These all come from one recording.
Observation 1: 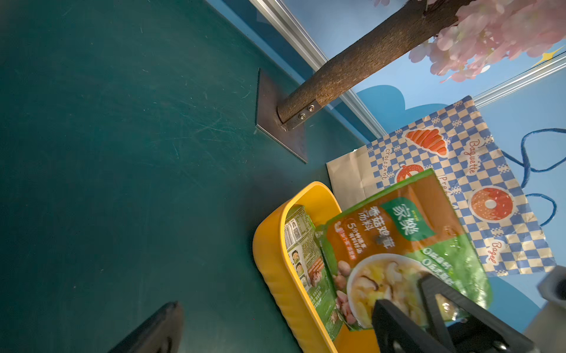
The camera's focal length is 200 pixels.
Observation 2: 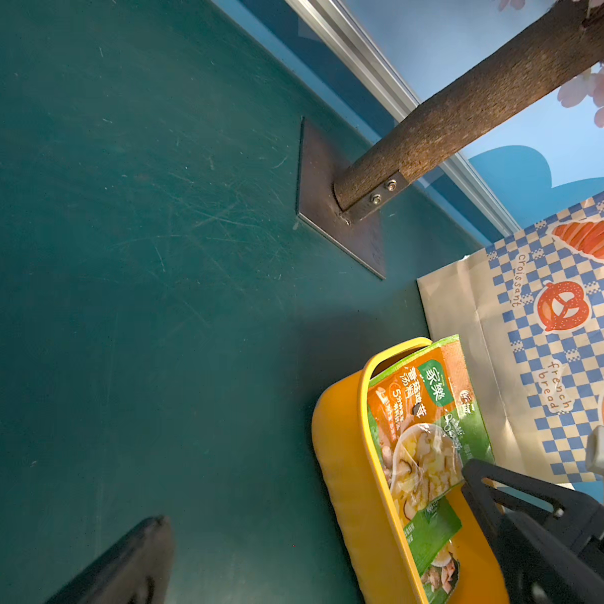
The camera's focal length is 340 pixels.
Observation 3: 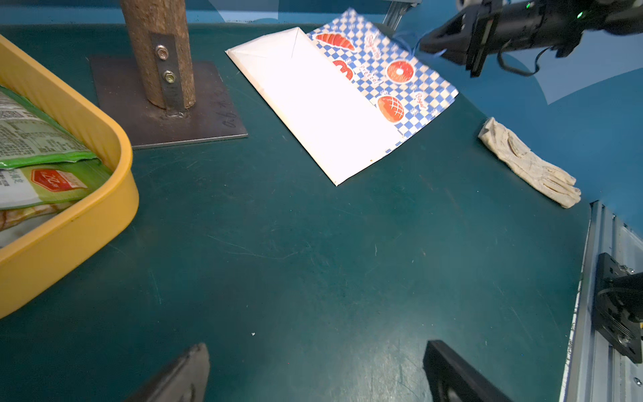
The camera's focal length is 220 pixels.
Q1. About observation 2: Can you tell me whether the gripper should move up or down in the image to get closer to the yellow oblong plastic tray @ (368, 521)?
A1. down

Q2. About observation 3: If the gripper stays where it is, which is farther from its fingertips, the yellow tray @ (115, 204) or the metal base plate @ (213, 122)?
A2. the metal base plate

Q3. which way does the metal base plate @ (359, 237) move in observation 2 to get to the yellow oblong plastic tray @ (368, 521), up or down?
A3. down

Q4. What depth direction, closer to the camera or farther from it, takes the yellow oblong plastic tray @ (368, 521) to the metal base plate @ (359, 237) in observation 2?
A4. farther

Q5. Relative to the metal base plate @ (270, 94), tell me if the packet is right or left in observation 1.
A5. right

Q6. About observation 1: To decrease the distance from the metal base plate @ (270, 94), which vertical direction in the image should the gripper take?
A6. up

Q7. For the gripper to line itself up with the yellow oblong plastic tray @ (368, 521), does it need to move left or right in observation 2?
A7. right

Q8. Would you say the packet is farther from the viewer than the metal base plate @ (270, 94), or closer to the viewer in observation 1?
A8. closer

